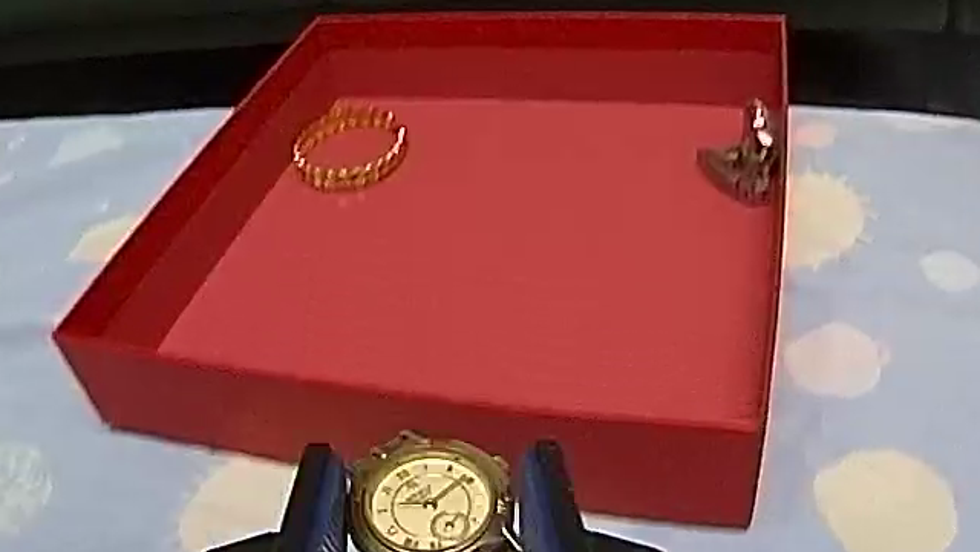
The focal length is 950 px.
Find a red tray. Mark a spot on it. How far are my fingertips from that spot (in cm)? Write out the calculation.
Where the fingertips would meet: pixel (436, 482), depth ≈ 12.9 cm
Red tray: pixel (550, 275), depth ≈ 36.9 cm
Ahead = object depth - fingertip depth = 36.9 - 12.9 = 24.0 cm
Right of the fingertips ≈ 4.7 cm
Down from the fingertips ≈ -1.6 cm
Distance = √(ahead² + right² + down²) = √(24.0² + 4.7² + (-1.6)²) = 24.5 cm
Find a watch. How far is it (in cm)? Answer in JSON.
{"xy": [431, 503], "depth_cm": 11.8}
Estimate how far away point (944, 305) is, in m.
0.309
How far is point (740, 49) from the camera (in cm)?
41.6
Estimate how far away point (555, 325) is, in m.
0.346
